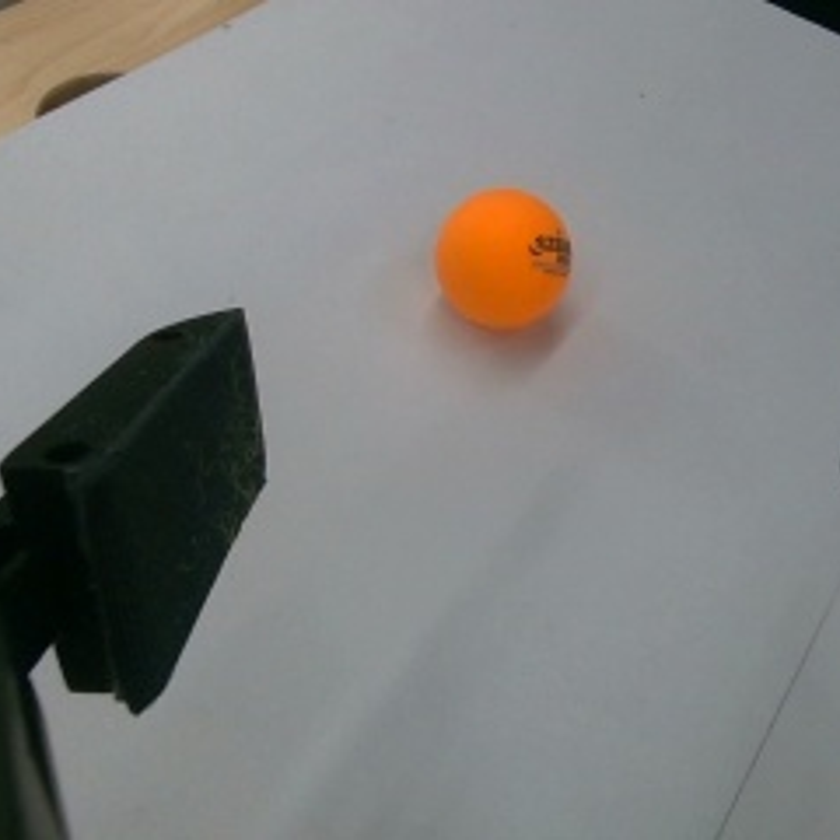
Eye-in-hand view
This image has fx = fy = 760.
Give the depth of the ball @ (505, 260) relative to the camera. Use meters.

The camera is 0.204 meters from the ball @ (505, 260).

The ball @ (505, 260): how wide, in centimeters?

The ball @ (505, 260): about 3.8 centimeters.

